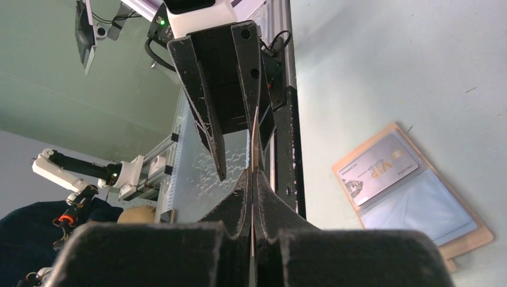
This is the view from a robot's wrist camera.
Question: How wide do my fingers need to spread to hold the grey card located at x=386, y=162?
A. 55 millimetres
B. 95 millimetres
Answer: A

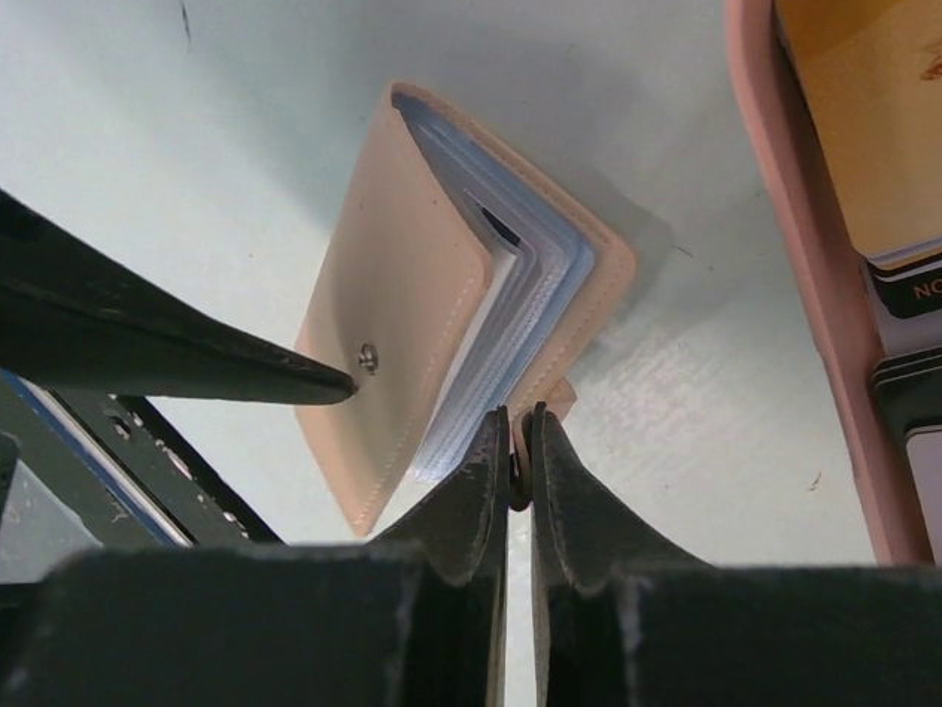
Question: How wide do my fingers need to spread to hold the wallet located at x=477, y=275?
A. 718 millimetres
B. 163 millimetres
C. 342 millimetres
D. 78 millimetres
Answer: D

